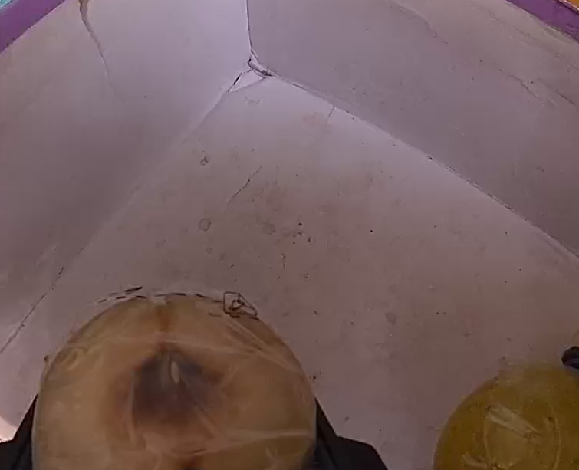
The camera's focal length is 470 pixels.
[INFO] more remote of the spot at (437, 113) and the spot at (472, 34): The spot at (437, 113).
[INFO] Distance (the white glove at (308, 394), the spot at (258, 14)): White glove not visible.
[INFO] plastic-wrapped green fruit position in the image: (524, 439)
